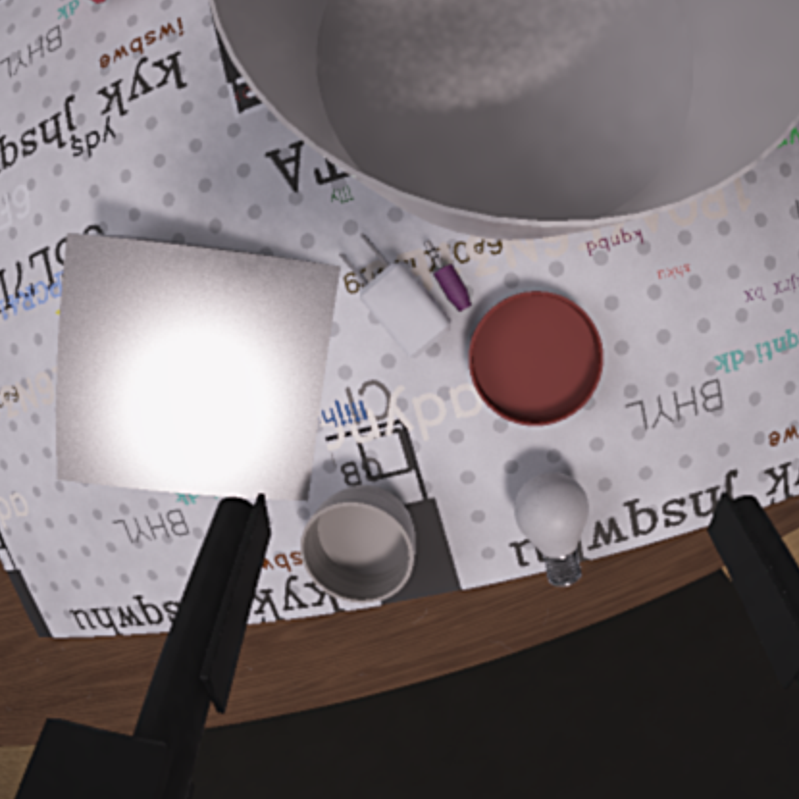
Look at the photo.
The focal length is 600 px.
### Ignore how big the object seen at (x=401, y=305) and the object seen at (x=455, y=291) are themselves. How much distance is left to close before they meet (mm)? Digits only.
4

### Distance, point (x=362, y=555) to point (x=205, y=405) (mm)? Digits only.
107

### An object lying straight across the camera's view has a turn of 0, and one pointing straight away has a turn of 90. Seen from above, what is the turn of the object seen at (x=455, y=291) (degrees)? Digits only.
59

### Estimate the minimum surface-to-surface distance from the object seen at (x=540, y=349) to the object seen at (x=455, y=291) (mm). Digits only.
7

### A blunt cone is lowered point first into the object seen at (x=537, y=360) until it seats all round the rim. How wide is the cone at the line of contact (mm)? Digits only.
57

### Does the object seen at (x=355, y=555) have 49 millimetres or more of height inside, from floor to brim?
no

